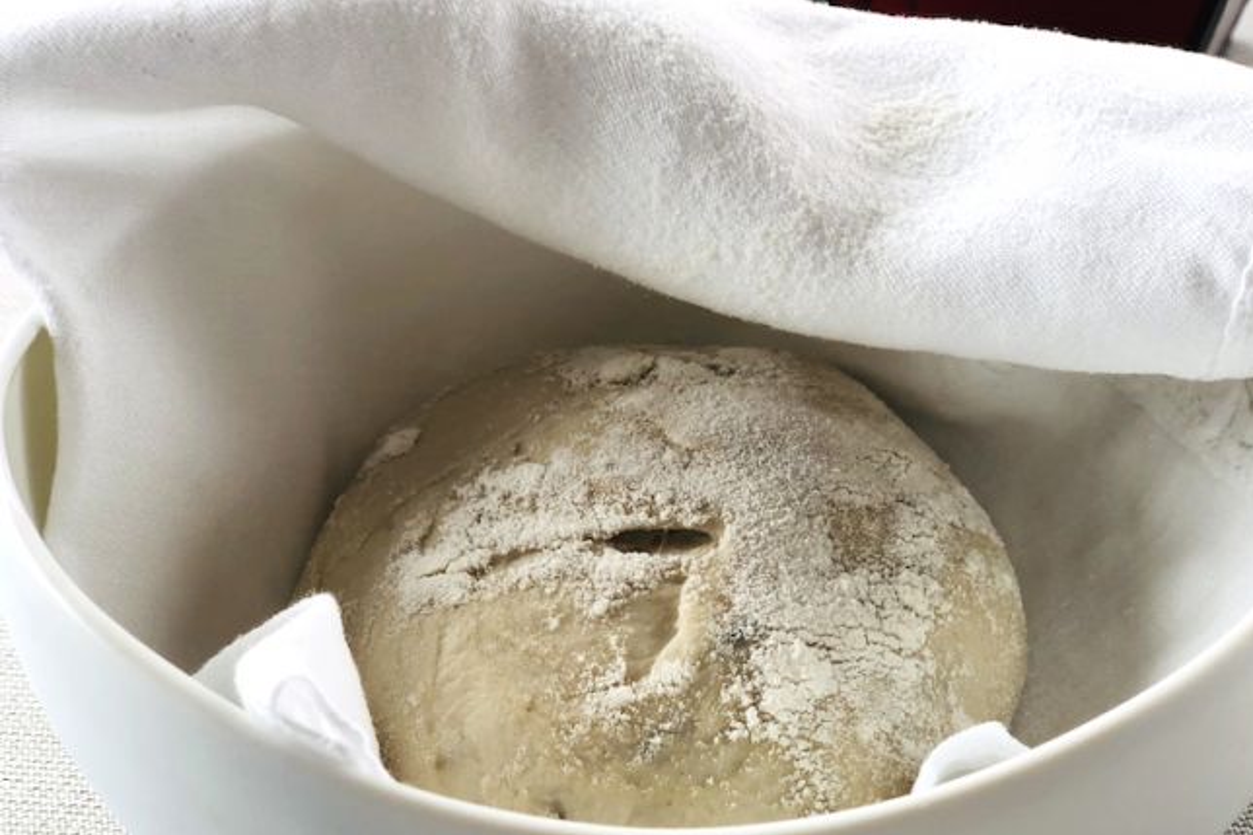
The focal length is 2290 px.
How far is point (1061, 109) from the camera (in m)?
0.486
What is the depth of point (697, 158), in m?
0.481
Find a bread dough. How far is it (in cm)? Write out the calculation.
Pixel: (668, 592)
Edge pixels: (306, 575), (1018, 610)
Apparent span = √((1018 - 306)² + (610 - 575)²) = 713 px
Physical span ≈ 15.0 cm
Depth = focal length · physical span / apparent span = 2290 · 15.0 / 713 = 48.2 cm
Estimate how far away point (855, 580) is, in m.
0.482
